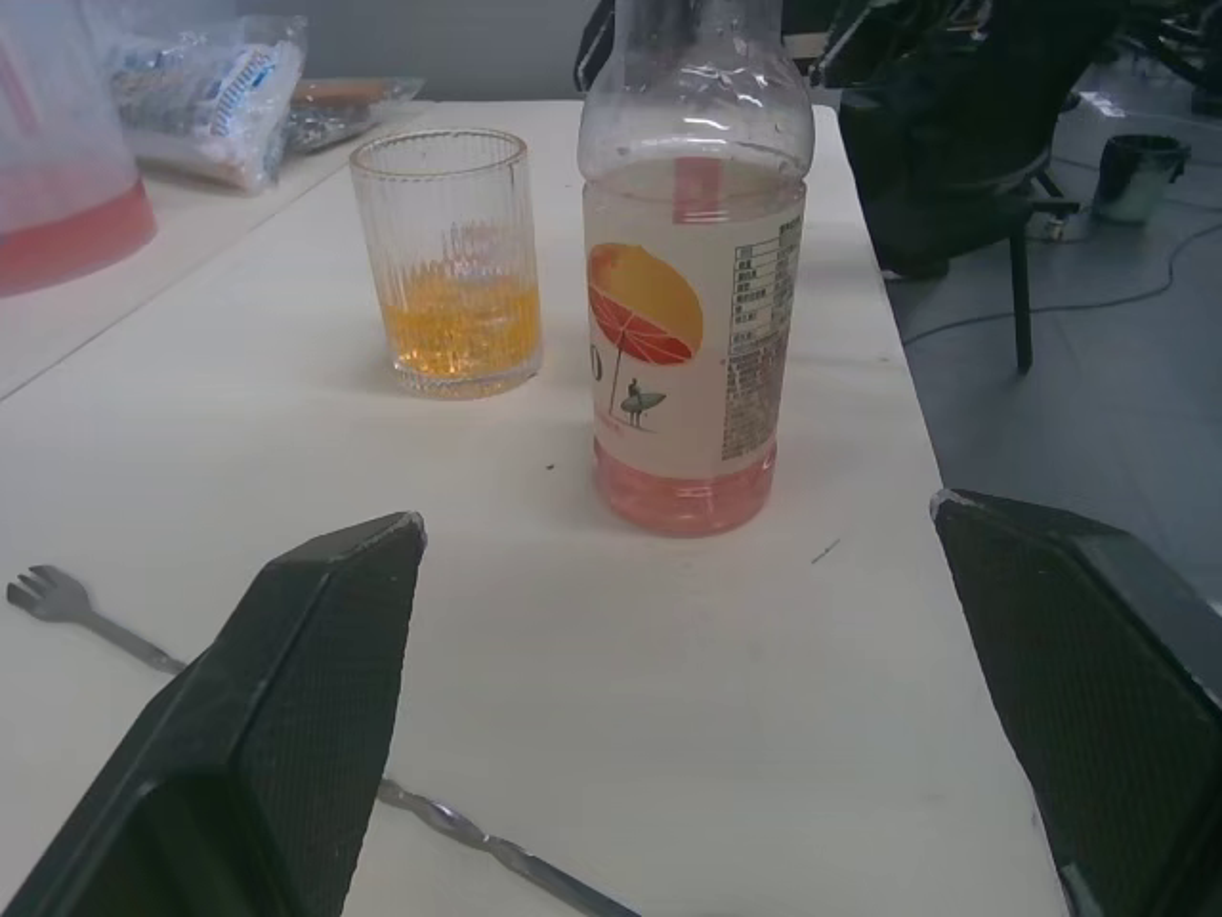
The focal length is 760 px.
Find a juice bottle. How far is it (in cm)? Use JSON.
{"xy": [697, 125], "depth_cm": 18.2}
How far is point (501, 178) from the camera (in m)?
0.28
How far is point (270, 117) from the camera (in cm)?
52.8
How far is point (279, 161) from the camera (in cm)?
55.2
